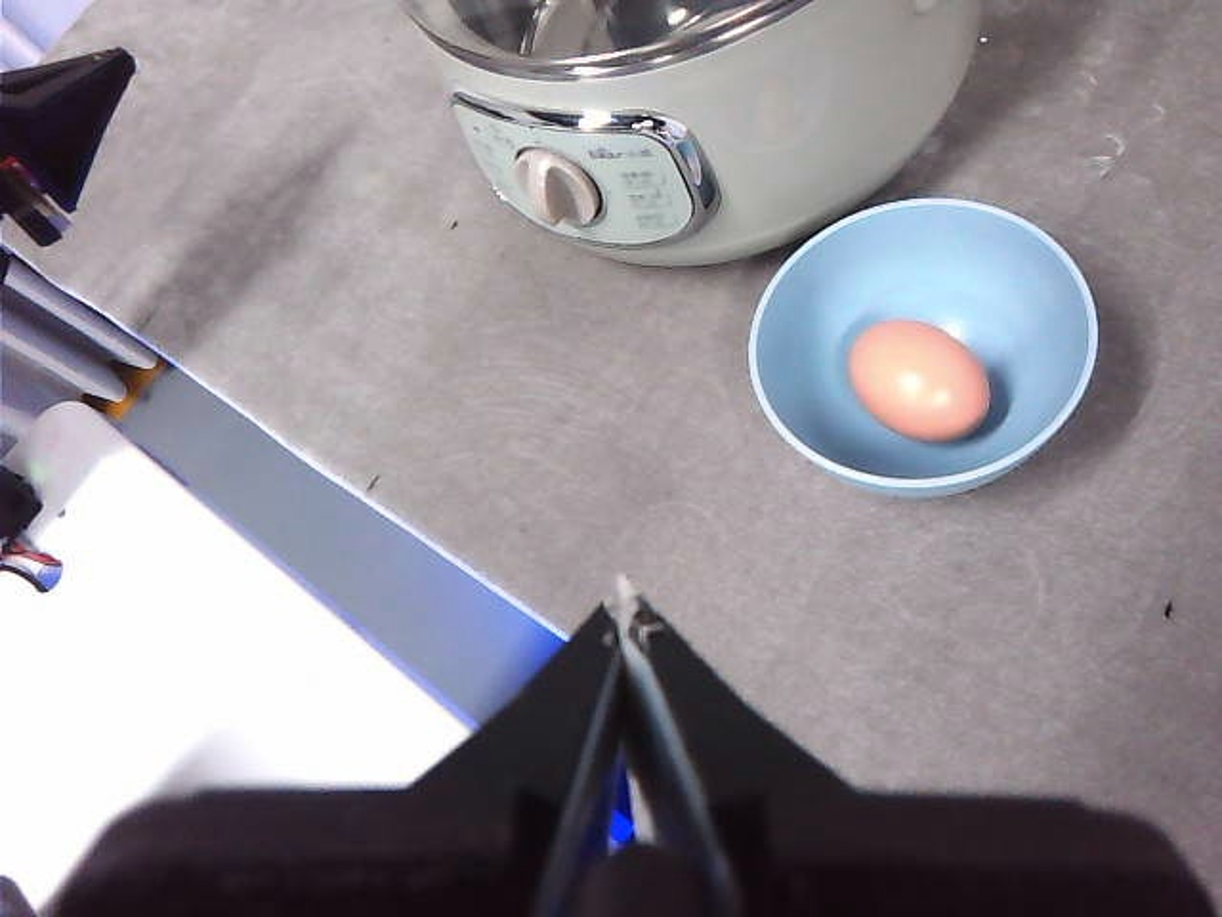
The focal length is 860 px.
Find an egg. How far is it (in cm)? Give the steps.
Pixel: (913, 377)
Edge pixels: (854, 342), (981, 418)
Size in the image = √((981 - 854)² + (418 - 342)²) = 148 px
Physical size ≈ 5.7 cm
Distance from the camera = focal length × physical size / size in the image = 860 × 5.7 / 148 = 33.1 cm
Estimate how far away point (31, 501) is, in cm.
49.0
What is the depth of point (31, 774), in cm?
43.3
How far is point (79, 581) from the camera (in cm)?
47.1
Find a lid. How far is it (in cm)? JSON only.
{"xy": [548, 39], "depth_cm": 43.7}
